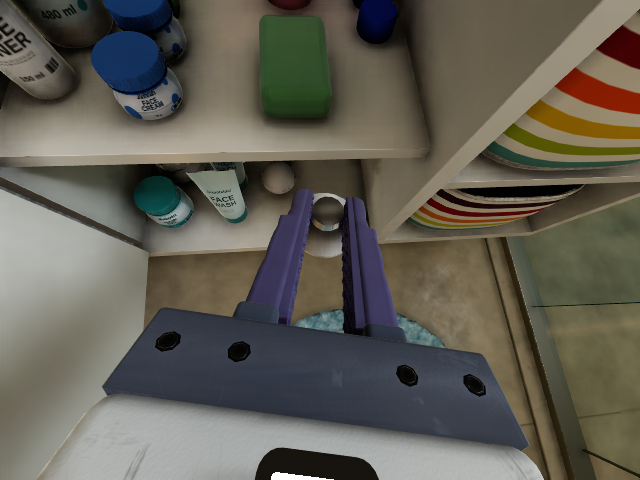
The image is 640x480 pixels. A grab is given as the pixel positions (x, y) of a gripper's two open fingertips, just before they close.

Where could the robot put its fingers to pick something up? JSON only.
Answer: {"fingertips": [[252, 76], [336, 77]]}

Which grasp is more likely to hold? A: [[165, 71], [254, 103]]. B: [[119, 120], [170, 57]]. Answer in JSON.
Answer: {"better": "B", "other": "finger_hits_object"}

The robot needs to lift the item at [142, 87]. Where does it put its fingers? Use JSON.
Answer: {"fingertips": [[104, 105], [185, 70]]}

